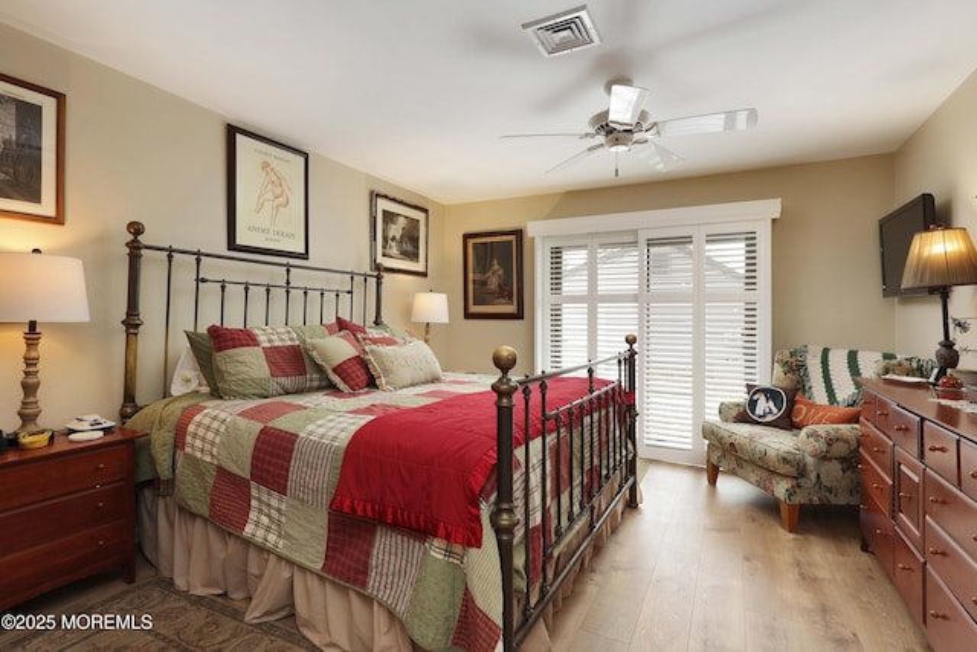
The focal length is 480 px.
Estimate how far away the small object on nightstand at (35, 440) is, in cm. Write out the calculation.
Endpoints: (17, 442), (52, 437)
Real size ≈ 13.8 cm
Size in the image = √((52 − 17)² + (442 − 437)²) = 35 px
Depth = focal length × real size ÷ size in the image = 480 × 13.8 ÷ 35 = 189.3 cm
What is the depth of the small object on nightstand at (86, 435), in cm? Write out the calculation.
Endpoints: (68, 438), (104, 434)
Real size ≈ 15.5 cm
Size in the image = √((104 − 68)² + (438 − 434)²) = 36 px
Depth = focal length × real size ÷ size in the image = 480 × 15.5 ÷ 36 = 206.7 cm
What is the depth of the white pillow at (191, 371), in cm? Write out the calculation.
Endpoints: (188, 346), (188, 393)
Real size ≈ 25.2 cm
Size in the image = 393 − 346 = 47 px
Depth = focal length × real size ÷ size in the image = 480 × 25.2 ÷ 47 = 257.4 cm
